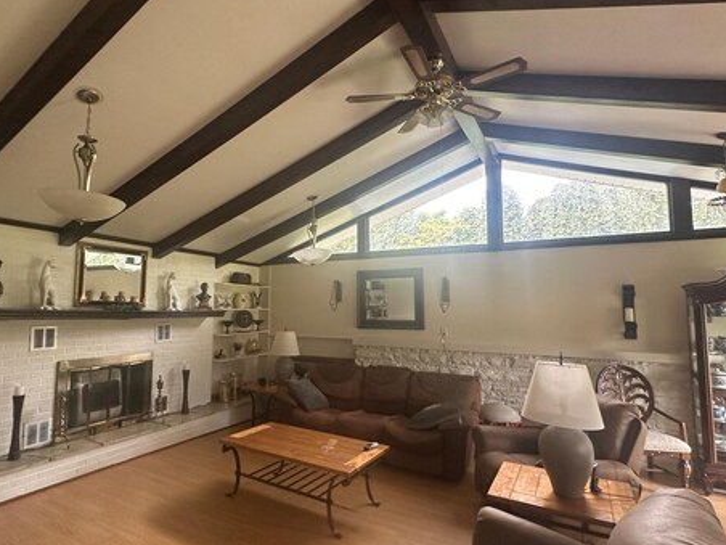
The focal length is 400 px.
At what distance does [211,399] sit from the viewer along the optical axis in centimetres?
566

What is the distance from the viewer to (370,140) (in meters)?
3.91

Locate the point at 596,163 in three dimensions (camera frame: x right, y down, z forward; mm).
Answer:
(2451, -1162, 4548)

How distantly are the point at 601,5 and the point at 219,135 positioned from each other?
2489 mm

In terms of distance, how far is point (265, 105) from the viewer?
289 cm

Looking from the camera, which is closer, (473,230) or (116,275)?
(116,275)

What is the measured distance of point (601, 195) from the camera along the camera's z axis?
4714 mm

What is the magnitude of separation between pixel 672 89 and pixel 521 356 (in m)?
3.08

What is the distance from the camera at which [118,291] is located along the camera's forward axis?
14.6ft

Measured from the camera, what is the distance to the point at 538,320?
16.0ft

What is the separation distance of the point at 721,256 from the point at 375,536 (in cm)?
411

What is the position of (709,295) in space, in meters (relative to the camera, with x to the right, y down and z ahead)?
(3.04, 0.20, 3.89)

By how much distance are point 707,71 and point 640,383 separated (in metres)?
2.87

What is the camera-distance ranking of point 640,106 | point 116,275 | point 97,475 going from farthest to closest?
point 116,275 > point 97,475 > point 640,106

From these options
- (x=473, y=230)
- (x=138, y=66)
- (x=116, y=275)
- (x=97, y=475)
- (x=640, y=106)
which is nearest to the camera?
(x=138, y=66)

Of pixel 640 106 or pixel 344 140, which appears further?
pixel 344 140

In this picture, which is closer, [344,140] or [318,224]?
[344,140]

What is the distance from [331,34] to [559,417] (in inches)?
105

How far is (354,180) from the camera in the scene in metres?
4.96

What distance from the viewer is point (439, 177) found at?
5509mm

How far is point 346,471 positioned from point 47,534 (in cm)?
219

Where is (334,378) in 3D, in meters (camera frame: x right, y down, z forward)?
(-0.40, 1.38, 5.23)

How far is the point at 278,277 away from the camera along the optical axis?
6709 millimetres
